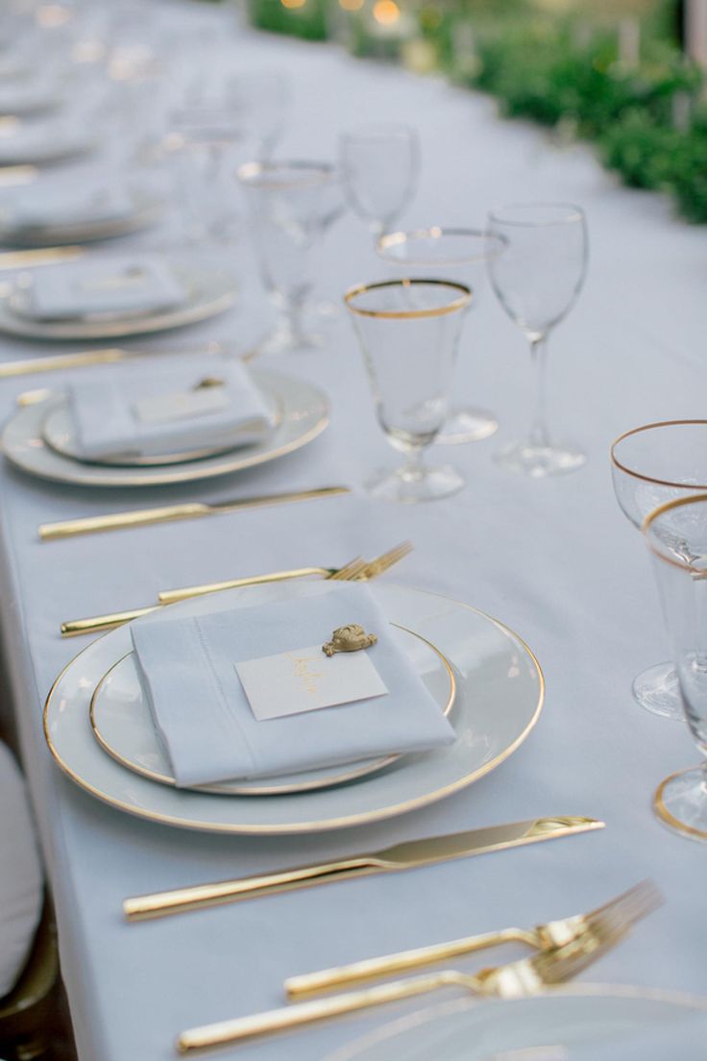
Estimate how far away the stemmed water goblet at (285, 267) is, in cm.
144.0
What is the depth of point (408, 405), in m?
1.034
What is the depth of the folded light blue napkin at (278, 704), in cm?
71.4
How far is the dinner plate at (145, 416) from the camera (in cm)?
114.8
